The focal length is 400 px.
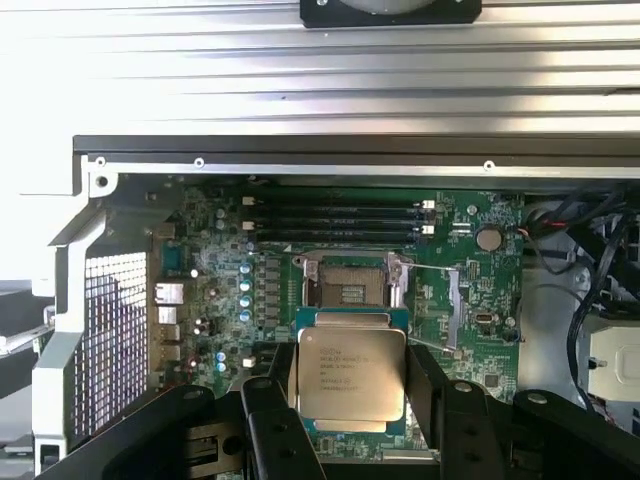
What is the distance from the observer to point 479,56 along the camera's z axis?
346 mm

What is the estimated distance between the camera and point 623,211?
1.004 ft

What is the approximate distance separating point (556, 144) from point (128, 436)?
0.663ft

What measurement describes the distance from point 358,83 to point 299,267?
174 millimetres

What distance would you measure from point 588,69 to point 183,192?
1.200ft

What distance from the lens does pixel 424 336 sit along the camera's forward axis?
13.37 inches

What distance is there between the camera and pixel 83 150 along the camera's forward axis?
19.5 cm

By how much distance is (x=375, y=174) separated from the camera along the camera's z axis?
0.189m

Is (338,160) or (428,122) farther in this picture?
(428,122)

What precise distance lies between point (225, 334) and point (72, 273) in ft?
0.518

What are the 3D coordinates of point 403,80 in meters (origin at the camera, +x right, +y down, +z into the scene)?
(0.076, -0.147, 0.351)

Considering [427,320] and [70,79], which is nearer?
[427,320]

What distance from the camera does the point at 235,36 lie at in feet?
1.189

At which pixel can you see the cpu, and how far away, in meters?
[352,372], 0.144 meters

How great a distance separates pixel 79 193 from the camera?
19.9 cm

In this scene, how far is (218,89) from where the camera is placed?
363 millimetres

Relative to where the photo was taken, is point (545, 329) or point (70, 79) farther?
point (70, 79)

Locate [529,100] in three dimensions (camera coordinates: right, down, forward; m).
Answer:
(0.186, -0.127, 0.344)
